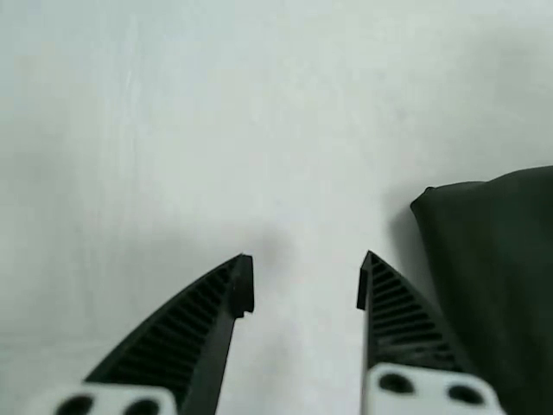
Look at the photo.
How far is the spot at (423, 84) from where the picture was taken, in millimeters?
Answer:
About 185 mm.
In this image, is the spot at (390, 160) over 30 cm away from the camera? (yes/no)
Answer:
No
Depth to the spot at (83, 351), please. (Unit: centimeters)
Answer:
It's about 17.2 cm away.
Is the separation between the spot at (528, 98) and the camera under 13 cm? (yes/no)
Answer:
No
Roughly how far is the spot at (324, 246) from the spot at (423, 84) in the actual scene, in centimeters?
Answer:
roughly 9.0 cm
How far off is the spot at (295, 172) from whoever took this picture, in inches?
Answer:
It's about 7.1 in away.
